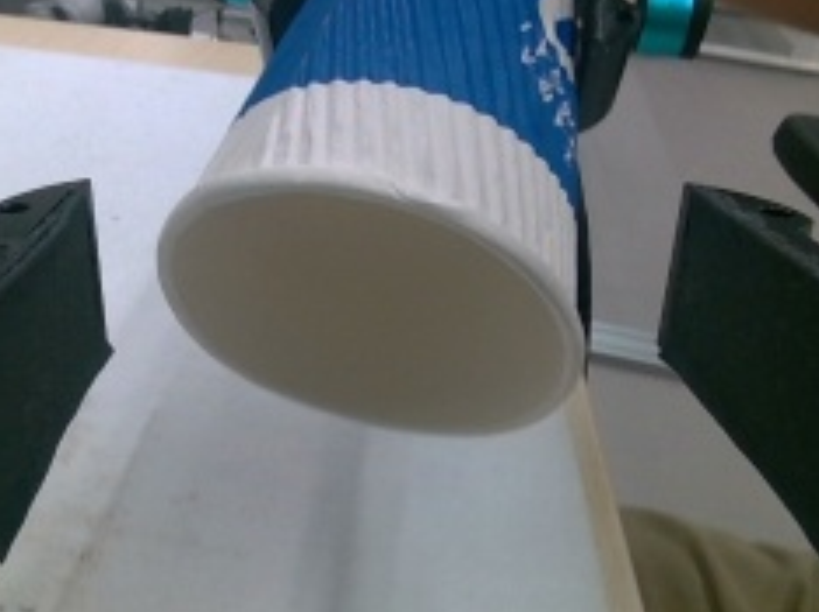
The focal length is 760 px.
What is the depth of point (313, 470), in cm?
23.8
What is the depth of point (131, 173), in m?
0.393
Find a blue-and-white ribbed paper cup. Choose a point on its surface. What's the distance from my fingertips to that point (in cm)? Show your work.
Where the fingertips would meet: at (385, 261), depth ≈ 11.2 cm
Blue-and-white ribbed paper cup: at (369, 236), depth ≈ 10.1 cm
Forward = object depth - fingertip depth = 10.1 - 11.2 = -1.1 cm
Right of the fingertips ≈ -0.3 cm
Down from the fingertips ≈ -0.4 cm
Straight-line distance = sqrt(forward^2 + right^2 + down^2) = sqrt((-1.1)^2 + (-0.3)^2 + (-0.4)^2) = 1.2 cm
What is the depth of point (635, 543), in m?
0.316
